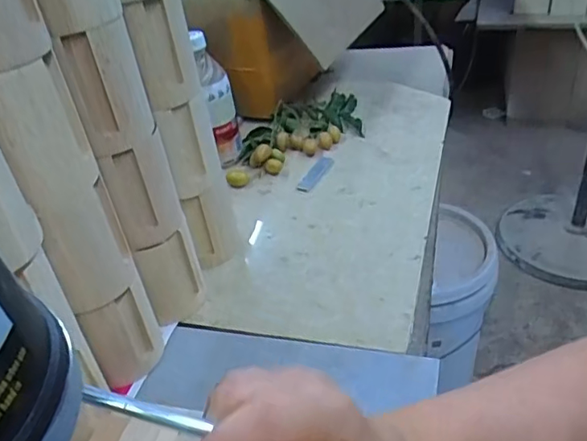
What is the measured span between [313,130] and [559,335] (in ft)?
2.981

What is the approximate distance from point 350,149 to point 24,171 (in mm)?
480

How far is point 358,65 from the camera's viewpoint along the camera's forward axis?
3.311ft

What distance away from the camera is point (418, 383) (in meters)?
0.477

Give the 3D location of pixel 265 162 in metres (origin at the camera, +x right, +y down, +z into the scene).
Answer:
(-0.038, -0.079, 0.763)

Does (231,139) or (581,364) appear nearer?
(581,364)

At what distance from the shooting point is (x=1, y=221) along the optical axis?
1.086 ft

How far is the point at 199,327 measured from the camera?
0.558 meters

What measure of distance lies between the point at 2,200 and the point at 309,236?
364 millimetres

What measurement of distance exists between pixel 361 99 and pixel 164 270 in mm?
501

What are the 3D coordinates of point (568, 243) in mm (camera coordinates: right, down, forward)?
(755, 63, 1530)

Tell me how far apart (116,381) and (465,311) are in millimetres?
705

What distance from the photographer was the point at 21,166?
1.240ft

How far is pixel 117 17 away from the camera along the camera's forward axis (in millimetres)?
427

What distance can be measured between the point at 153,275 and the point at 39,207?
0.488 ft

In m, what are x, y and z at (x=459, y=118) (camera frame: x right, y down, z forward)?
(0.619, -0.379, 2.075)

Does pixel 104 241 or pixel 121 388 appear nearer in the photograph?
pixel 104 241

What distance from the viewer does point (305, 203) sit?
2.267 ft

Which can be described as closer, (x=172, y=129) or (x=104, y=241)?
(x=104, y=241)

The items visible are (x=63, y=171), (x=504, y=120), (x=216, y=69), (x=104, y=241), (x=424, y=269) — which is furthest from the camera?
(x=504, y=120)

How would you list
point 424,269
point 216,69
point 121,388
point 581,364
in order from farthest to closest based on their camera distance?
point 216,69
point 424,269
point 121,388
point 581,364

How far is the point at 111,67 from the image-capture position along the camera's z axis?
1.389 ft

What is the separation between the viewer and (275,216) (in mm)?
678
